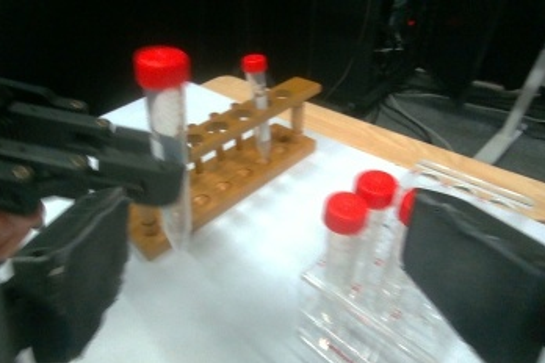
To centre the red cap at (162, 61), which direction would be productive to pan, left or right?
Answer:
left
Facing the same way as the lens, would the red cap at (162, 61) be off to your right or left?
Answer:
left
